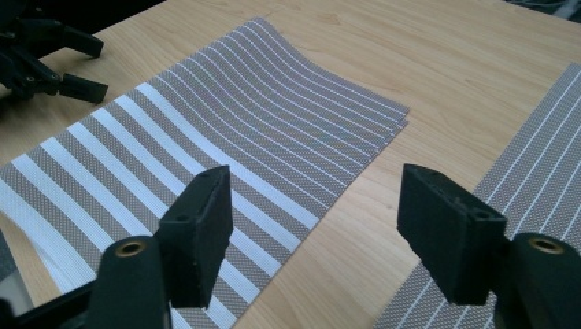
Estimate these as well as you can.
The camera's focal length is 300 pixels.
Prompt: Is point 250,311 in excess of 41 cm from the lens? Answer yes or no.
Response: no

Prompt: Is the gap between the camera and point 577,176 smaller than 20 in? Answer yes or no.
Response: yes

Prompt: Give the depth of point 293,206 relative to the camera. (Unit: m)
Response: about 0.239 m

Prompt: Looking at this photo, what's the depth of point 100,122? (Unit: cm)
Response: about 26.6 cm

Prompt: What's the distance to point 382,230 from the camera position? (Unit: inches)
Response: about 8.8 in

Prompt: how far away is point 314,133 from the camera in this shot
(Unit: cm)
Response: about 28.1 cm

